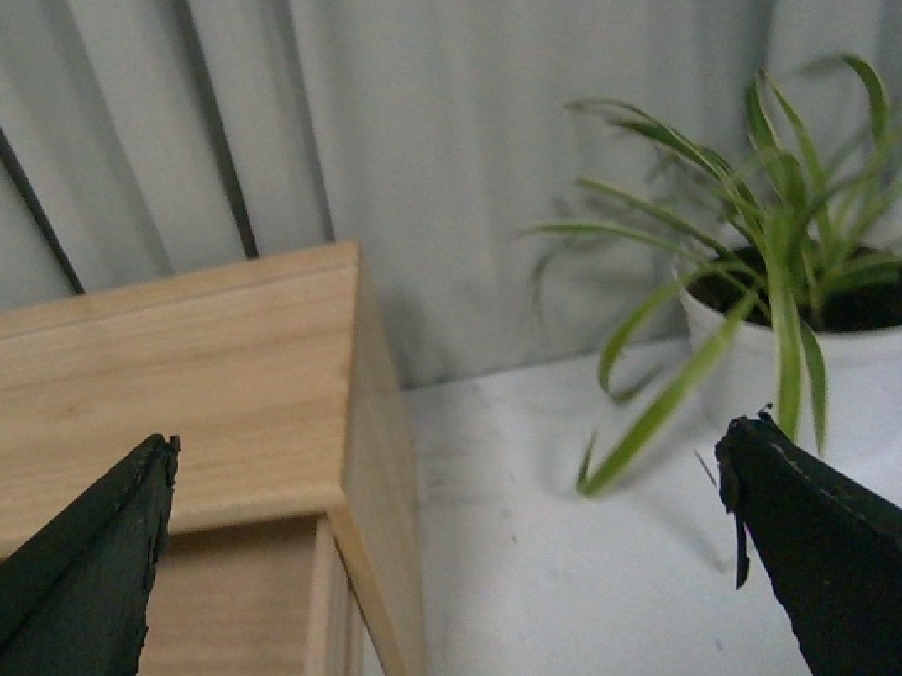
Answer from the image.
> Can you tell if the white pot located at [862, 362] is to the right of your hand? Yes or no?
Yes
> To get to the white pot located at [862, 362], does the green plant located at [803, 207] need to travel up or down in the frame?
Down
> Which lateral direction should the end effector move to line up with the green plant located at [803, 207]?
Right
